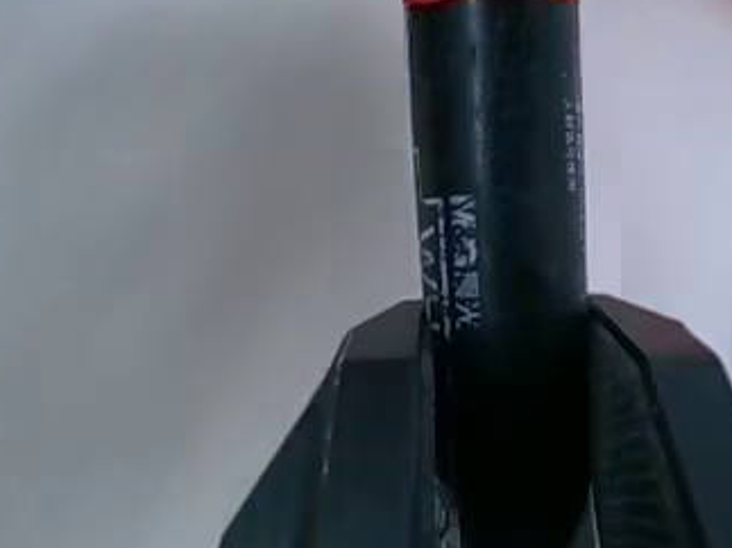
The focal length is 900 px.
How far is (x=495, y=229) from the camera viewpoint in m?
0.087

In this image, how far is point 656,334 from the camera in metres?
0.082

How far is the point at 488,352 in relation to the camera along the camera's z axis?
0.287 ft

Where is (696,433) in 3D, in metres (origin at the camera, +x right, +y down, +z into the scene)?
(0.025, 0.012, 0.066)

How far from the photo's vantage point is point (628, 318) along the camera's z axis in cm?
8.7

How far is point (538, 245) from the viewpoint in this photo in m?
0.087

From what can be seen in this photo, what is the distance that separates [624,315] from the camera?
8.8cm

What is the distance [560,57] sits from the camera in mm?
89

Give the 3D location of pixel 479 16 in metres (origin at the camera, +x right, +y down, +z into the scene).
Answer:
(0.011, -0.025, 0.087)

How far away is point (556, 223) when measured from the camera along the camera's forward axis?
8.8 cm

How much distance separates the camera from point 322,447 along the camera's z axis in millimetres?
71

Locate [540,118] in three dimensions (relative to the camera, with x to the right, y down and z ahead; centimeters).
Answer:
(1.7, -1.5, 8.7)
